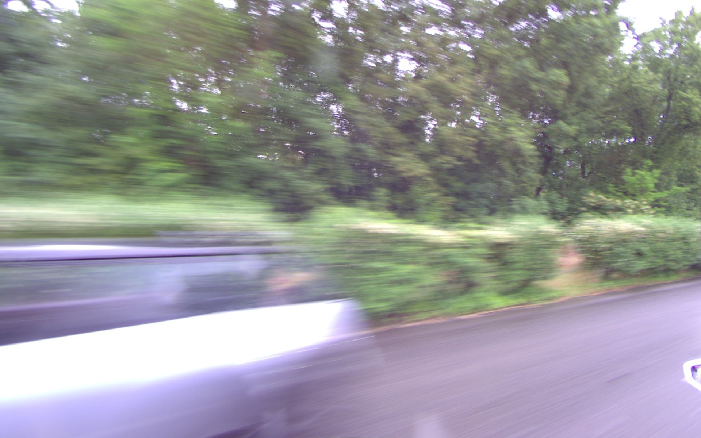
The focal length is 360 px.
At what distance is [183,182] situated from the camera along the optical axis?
10.4 meters

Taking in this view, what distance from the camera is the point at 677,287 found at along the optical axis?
9.06 m

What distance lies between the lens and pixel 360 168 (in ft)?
51.7

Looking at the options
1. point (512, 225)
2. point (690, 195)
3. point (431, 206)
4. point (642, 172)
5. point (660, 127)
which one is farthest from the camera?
point (690, 195)

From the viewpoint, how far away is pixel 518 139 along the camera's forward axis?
15539 millimetres

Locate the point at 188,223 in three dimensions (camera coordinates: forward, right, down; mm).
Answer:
(4090, -1875, 18)

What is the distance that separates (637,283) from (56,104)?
1633 cm

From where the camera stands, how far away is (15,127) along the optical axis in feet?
28.1

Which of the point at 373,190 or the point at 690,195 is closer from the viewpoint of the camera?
the point at 373,190

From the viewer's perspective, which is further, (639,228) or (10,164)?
(639,228)

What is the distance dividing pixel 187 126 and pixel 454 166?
1271 cm

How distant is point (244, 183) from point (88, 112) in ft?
13.9

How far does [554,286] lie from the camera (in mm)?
8416

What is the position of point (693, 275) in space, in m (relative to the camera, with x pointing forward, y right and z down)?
(11.45, 10.84, 1.65)

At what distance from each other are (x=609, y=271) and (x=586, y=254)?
2.69 metres

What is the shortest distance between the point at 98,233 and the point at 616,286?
1120 centimetres

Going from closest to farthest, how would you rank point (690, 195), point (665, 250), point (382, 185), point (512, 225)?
point (512, 225) < point (665, 250) < point (382, 185) < point (690, 195)

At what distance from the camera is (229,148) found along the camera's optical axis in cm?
1083

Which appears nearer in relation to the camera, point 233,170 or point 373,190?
point 233,170

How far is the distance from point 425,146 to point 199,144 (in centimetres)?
877

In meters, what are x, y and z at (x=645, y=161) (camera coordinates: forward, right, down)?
(24.39, 19.83, -3.95)

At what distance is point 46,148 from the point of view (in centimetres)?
879

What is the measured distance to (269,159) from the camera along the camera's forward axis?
1149 centimetres
